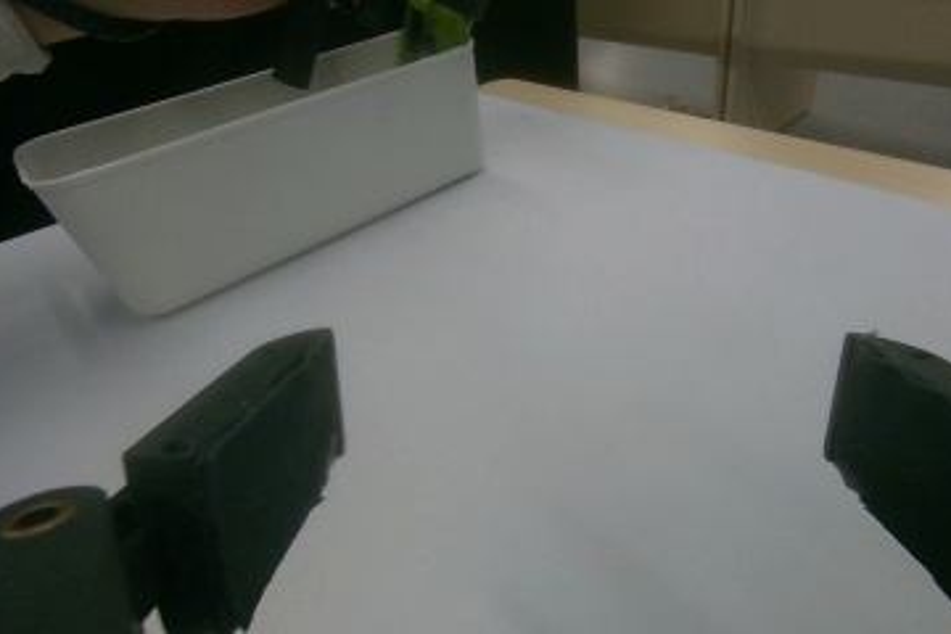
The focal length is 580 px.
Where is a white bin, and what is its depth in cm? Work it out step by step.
Pixel: (199, 186)
Edges: (70, 234), (476, 115)
Size in the image = sqrt((476 - 70)^2 + (234 - 115)^2) = 423 px
Physical size ≈ 25.4 cm
Depth = focal length * physical size / size in the image = 580 * 25.4 / 423 = 34.8 cm
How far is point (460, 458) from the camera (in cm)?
23.9
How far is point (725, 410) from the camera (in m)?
0.243
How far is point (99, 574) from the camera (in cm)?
4.8
